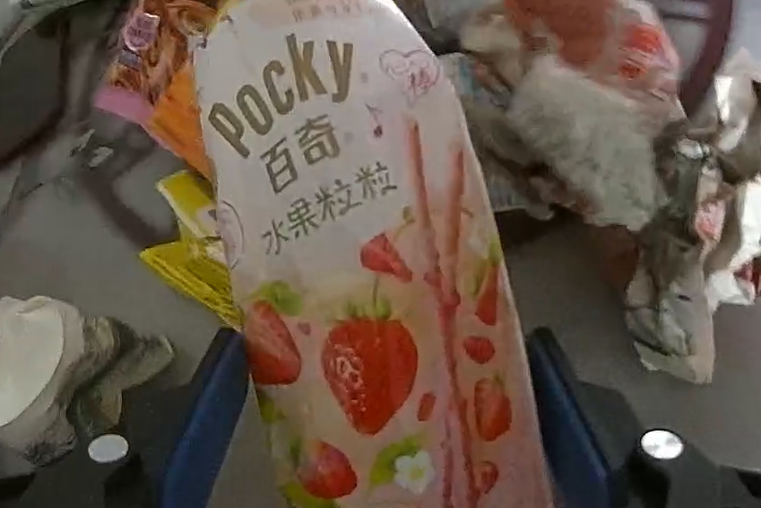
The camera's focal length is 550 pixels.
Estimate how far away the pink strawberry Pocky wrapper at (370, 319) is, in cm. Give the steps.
True size ≈ 5.4 cm
Edges: (249, 354), (509, 280)
Apparent size = √((509 − 249)² + (354 − 280)²) = 270 px
Depth = focal length × true size / apparent size = 550 × 5.4 / 270 = 11.0 cm
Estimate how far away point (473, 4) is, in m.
0.217
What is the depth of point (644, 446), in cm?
7.1
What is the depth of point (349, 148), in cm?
10.8
